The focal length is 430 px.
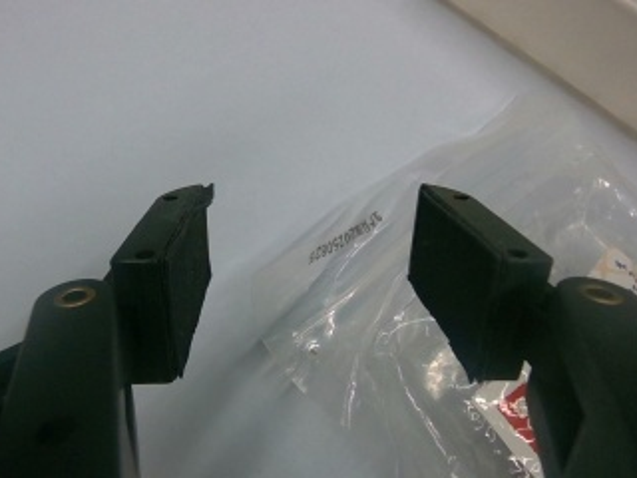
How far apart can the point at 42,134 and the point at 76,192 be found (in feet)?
0.099

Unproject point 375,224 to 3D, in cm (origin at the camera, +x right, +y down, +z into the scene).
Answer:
(2.3, -0.6, 18.0)

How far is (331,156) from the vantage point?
0.190 meters

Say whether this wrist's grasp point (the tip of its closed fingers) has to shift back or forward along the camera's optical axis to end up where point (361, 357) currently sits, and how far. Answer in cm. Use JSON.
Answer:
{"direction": "forward", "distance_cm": 4.5}

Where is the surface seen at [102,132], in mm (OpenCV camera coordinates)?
(-86, -43, 166)

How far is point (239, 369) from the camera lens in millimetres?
140

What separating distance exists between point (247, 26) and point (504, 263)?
0.187 m

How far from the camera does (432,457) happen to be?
144 millimetres

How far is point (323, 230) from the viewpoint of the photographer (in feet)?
0.565

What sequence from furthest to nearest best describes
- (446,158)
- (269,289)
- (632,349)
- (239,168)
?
(446,158) → (239,168) → (269,289) → (632,349)

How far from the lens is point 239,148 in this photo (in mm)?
180

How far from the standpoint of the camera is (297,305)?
0.509 ft

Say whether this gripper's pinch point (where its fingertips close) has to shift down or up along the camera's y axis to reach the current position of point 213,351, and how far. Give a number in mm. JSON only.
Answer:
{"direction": "down", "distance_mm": 42}

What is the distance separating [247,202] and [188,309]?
8.5cm

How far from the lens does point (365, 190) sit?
18.7cm

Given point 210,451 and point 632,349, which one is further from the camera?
point 210,451

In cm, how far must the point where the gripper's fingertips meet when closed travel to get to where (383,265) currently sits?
7.2

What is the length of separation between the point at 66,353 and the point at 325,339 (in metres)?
0.102

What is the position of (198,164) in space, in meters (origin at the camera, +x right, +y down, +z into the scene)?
(-0.049, -0.030, 0.171)

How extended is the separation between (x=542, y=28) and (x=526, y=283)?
20.9 centimetres

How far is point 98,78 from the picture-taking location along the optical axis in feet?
0.581

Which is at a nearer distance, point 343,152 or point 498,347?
point 498,347

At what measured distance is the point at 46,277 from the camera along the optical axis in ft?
0.446

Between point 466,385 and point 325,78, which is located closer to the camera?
point 466,385

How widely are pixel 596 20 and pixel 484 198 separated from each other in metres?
0.105

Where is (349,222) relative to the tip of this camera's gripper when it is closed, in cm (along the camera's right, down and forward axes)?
(1.6, -0.2, 6.9)

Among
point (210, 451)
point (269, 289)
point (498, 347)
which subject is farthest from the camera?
point (269, 289)
